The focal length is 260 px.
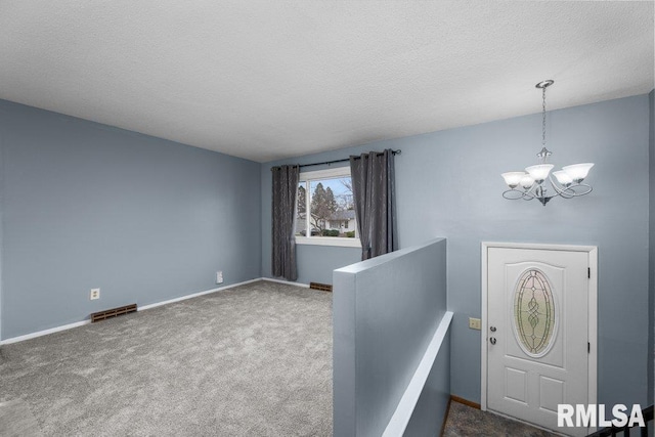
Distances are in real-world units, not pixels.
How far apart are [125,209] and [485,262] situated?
446 cm

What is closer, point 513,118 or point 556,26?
point 556,26

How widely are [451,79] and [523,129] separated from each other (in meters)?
1.38

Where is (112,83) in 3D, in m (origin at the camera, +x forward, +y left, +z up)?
(2.18, 1.79, 1.12)

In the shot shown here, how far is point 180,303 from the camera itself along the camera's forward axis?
363 centimetres

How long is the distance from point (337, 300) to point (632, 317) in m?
3.12

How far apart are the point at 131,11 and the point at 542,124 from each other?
11.8ft

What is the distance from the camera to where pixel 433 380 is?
2.19 meters

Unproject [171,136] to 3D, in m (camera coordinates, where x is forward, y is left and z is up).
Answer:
(3.62, 2.15, 1.13)

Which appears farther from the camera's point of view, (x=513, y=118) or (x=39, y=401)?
(x=513, y=118)

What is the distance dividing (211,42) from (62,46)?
3.21ft

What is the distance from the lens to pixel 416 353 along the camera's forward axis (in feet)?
6.38

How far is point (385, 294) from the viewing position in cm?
135

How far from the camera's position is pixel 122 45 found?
5.58 ft

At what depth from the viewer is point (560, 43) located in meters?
1.69

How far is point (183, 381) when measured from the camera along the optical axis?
72.0 inches

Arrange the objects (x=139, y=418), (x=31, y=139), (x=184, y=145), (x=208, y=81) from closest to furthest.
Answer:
(x=139, y=418) → (x=208, y=81) → (x=31, y=139) → (x=184, y=145)

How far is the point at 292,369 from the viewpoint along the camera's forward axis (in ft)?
6.55

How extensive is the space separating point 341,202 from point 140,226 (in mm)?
2860

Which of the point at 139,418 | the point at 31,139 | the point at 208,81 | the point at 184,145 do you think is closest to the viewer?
the point at 139,418

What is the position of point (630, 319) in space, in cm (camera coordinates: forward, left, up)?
(242, -279, -93)

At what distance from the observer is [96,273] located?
3088mm

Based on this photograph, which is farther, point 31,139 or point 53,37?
point 31,139
